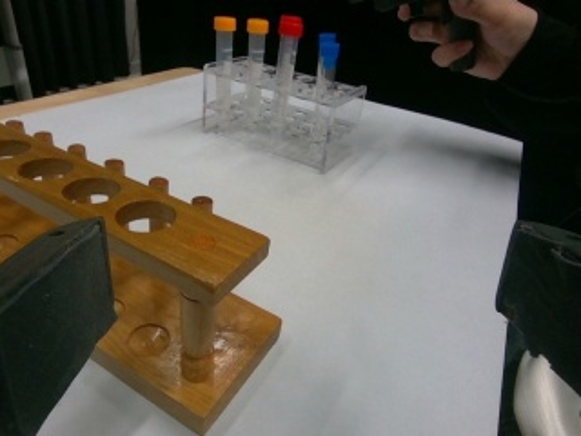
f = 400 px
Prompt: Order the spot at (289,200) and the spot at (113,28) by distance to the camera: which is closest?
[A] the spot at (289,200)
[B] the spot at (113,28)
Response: A

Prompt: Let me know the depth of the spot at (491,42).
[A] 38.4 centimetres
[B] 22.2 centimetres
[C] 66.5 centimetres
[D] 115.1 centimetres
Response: A

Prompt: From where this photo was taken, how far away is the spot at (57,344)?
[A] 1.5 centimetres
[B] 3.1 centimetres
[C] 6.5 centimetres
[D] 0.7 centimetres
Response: C

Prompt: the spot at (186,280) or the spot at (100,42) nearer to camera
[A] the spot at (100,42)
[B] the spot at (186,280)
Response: B

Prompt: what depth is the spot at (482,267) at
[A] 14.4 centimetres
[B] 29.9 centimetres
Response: B

